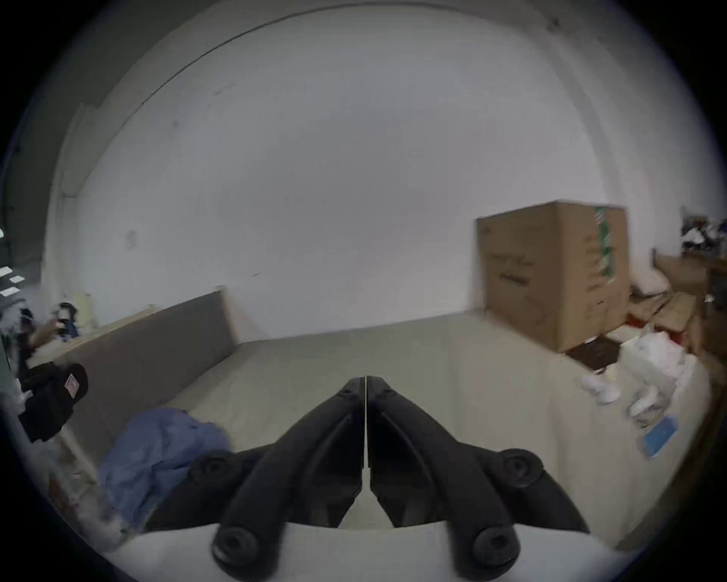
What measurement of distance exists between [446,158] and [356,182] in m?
0.500

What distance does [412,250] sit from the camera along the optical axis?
3.495 ft

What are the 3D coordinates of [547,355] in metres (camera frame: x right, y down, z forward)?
(0.602, 0.210, 0.514)

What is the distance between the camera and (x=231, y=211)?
105.9 cm

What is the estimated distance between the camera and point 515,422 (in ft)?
1.117

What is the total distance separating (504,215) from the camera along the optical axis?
0.741m

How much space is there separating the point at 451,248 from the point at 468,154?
545 millimetres

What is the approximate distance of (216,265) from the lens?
1.131 m

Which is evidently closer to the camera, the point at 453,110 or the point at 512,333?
the point at 512,333

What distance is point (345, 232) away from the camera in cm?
106.2

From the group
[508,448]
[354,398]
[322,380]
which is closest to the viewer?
[354,398]

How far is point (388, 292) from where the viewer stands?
1117 mm

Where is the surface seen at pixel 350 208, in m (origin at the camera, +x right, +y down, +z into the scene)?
(-0.064, -0.421, 1.035)

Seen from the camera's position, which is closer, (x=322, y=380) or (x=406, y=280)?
(x=322, y=380)

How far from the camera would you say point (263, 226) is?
107.2cm

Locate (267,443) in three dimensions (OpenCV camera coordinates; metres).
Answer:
(-0.241, 0.379, 0.416)

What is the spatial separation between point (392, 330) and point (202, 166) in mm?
1564

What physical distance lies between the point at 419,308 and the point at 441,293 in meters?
0.145

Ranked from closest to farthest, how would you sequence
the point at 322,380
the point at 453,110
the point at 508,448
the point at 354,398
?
the point at 354,398 → the point at 508,448 → the point at 322,380 → the point at 453,110

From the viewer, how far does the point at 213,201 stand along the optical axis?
1046 millimetres

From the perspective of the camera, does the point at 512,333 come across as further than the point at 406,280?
No

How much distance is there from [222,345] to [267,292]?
0.409 meters

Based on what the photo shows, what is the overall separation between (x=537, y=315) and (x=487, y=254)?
445 millimetres
